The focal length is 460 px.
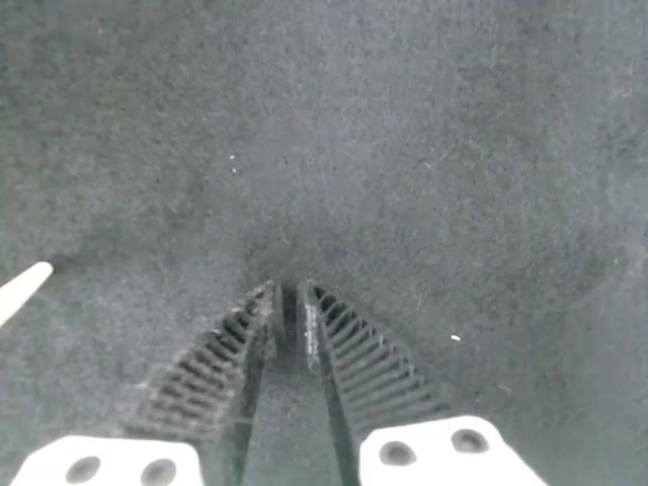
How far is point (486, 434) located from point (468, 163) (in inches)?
3.07

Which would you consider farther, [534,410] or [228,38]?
[534,410]

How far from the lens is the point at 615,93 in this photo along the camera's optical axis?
135 mm

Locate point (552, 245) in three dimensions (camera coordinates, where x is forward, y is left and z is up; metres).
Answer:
(0.137, -0.070, -0.002)

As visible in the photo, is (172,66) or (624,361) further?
(624,361)

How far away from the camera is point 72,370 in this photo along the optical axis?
12.0 cm

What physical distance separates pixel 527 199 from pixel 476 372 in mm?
53

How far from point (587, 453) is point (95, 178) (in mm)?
168

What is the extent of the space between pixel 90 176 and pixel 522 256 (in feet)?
0.397

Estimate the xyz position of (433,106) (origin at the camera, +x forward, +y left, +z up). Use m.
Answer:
(0.128, -0.032, 0.036)

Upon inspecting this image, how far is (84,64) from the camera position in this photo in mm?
113

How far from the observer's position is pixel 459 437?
0.255 ft

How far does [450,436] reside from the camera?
0.076m

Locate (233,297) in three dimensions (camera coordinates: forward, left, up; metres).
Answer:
(0.124, 0.023, -0.016)

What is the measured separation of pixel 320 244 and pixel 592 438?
10.9 cm

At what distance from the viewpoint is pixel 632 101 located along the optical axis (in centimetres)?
13.6

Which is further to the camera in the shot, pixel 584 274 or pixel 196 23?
pixel 584 274

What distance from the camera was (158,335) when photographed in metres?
0.122

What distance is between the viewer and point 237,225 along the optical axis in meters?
0.122

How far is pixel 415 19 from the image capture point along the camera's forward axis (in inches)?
4.92

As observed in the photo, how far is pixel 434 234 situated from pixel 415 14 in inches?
2.37
